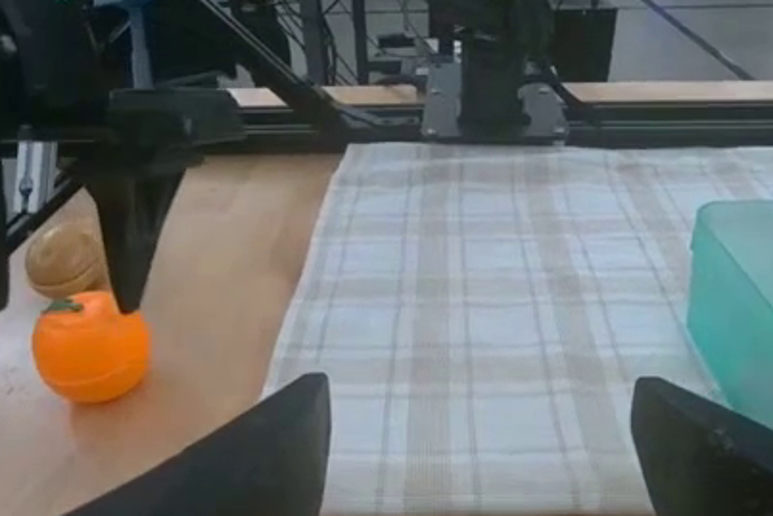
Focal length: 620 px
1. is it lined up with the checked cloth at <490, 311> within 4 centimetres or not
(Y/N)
N
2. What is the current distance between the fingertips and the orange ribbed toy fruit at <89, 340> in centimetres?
25.3 centimetres
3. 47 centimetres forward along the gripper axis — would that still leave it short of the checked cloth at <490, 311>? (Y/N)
N
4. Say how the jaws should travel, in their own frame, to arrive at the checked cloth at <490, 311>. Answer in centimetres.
2.5 centimetres to the right, 7.4 centimetres down, 24.2 centimetres forward
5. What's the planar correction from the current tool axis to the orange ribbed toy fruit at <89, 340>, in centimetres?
17.3 centimetres to the left, 6.3 centimetres down
